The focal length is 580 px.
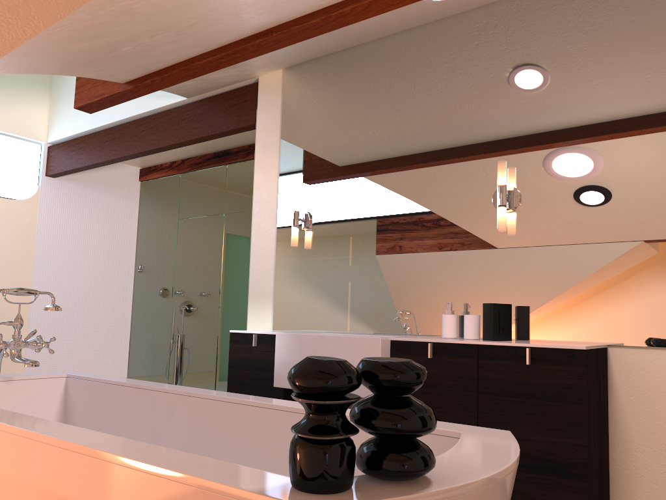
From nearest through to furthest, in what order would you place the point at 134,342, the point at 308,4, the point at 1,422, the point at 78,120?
the point at 1,422
the point at 308,4
the point at 78,120
the point at 134,342

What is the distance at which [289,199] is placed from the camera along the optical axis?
353cm

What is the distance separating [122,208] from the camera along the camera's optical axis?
609cm

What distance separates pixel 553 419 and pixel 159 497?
1.61m

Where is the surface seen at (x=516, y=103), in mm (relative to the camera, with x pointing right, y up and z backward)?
(873, 810, -2749)

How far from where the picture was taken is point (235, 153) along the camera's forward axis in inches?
213

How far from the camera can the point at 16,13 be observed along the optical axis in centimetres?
93

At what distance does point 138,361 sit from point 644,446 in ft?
16.2

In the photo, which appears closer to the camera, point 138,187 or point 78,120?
point 78,120

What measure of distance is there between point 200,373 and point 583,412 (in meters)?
3.98

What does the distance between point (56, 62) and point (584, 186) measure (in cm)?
213

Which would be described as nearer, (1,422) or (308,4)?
(1,422)

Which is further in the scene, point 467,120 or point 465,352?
point 467,120

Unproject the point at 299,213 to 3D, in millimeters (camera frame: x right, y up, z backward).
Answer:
(-200, 354, -3447)

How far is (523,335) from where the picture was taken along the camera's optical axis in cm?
260

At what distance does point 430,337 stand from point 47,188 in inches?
169

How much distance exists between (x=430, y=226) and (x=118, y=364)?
4272mm

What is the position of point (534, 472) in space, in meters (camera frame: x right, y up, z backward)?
(0.76, -0.76, -2.19)

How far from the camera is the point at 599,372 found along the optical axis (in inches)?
89.4

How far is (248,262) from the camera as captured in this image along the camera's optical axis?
516cm

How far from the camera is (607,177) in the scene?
2.46 m

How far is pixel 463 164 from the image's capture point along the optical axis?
9.40ft

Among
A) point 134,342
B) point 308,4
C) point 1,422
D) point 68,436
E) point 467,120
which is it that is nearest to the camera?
point 68,436
